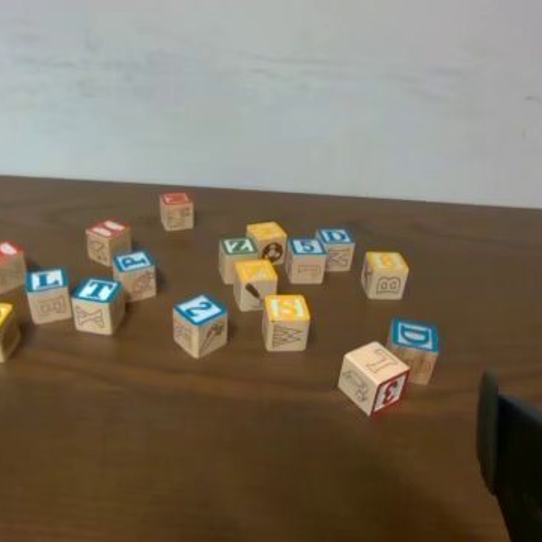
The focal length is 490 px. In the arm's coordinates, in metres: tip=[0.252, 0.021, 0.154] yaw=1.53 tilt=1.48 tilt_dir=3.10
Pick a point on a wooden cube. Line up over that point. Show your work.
Wooden cube: at (372, 383)
Where the gripper would land: below the picture
Error right in the picture ≈ 0.090 m
Error up in the picture ≈ 0.161 m
Picture right, in the arm's axes = (cos(yaw), sin(yaw)) = (cos(1.53), sin(1.53)) = (0.041, 0.999)
Picture up, in the arm's axes = (-sin(yaw), cos(yaw)) = (-0.999, 0.041)
Move = error right × picture right + error up × picture up = 0.090 × (0.041, 0.999) + 0.161 × (-0.999, 0.041) = (-0.157, 0.097) m
Goal = tip + move = (0.252, 0.021) + (-0.157, 0.097) = (0.095, 0.118) m
Distance to move = √((-0.157)² + 0.097²) = 0.185 m
Lined up before the move (within 0.02 m)? 0.185 ≥ 0.02, so no
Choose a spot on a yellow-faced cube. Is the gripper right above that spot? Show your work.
Yellow-faced cube: at (386, 265)
Where the gripper would land: below the picture
Error right in the picture ≈ 0.131 m
Error up in the picture ≈ 0.291 m
Picture right, in the arm's axes = (cos(yaw), sin(yaw)) = (cos(1.53), sin(1.53)) = (0.041, 0.999)
Picture up, in the arm's axes = (-sin(yaw), cos(yaw)) = (-0.999, 0.041)
Move = error right × picture right + error up × picture up = 0.131 × (0.041, 0.999) + 0.291 × (-0.999, 0.041) = (-0.285, 0.143) m
Goal = tip + move = (0.252, 0.021) + (-0.285, 0.143) = (-0.033, 0.164) m
Distance to move = √((-0.285)² + 0.143²) = 0.319 m
Lined up (within 0.02 m)? 0.319 ≥ 0.02, so no
